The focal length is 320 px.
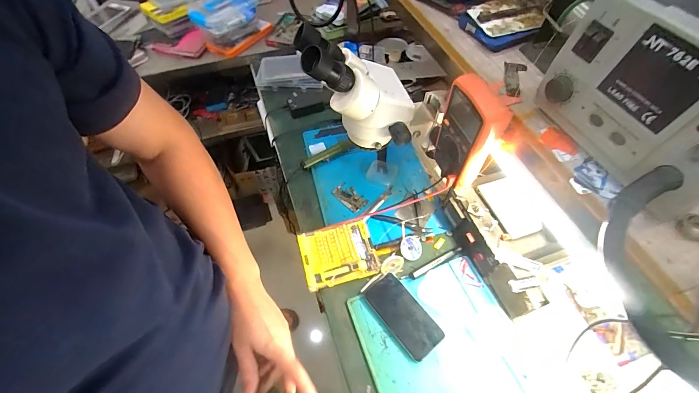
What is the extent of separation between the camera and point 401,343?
52.1 cm

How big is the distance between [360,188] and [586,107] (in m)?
0.43

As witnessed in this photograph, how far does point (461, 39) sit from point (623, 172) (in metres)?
0.31

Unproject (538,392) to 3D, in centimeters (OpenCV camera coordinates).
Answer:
(28.7, 29.9, 48.1)

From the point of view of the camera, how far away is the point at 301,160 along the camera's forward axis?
29.46 inches

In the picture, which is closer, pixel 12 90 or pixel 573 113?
pixel 12 90

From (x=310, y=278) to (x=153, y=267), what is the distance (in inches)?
13.03

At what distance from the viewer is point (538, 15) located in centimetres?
46.1

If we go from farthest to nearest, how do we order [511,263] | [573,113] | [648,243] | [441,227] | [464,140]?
[441,227]
[511,263]
[464,140]
[573,113]
[648,243]

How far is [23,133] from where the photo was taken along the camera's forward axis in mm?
187

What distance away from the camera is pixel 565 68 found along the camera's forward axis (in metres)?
0.34

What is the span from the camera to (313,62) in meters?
0.45

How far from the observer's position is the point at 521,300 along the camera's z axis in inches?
20.29

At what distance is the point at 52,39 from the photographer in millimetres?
211

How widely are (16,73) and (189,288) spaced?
8.11 inches

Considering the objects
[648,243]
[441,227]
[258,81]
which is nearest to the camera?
[648,243]

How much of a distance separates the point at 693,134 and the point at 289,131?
0.71 meters

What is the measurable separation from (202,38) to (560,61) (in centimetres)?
90.3

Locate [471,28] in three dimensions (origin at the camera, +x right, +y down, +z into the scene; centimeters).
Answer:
(18.7, -25.7, 48.3)

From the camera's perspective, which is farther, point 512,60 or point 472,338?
point 472,338

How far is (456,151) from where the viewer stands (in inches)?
18.65

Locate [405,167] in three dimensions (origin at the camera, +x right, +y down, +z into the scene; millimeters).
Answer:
(129, -66, 725)

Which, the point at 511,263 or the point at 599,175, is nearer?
the point at 599,175
